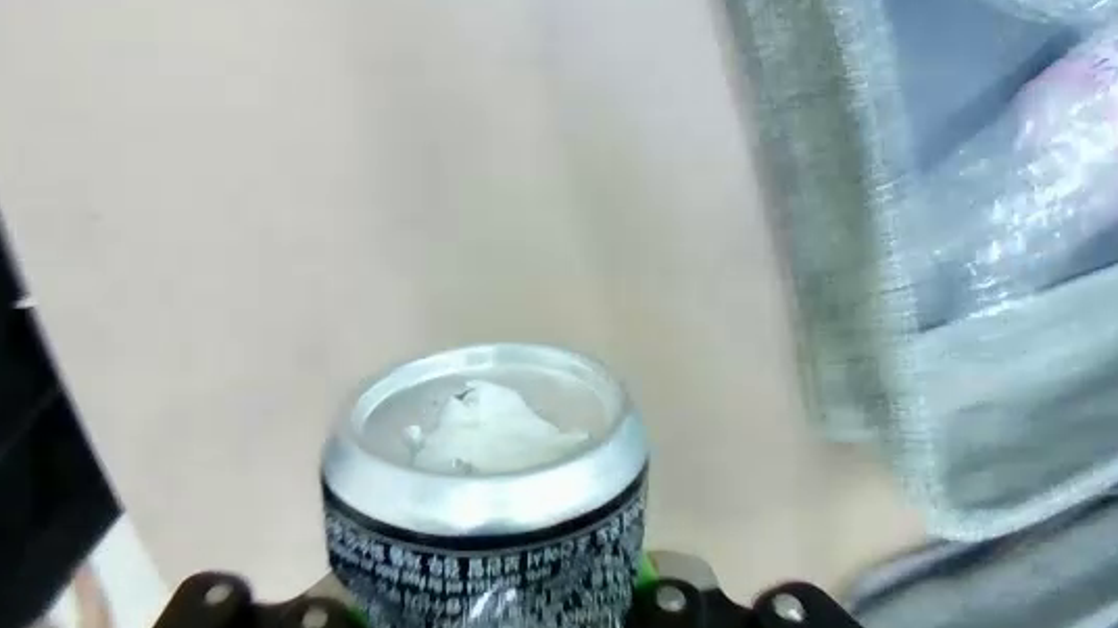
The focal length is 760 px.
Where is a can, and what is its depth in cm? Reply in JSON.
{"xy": [484, 466], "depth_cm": 10.4}
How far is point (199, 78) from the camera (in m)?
0.238
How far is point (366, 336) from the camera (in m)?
0.264
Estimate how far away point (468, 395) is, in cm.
11.9
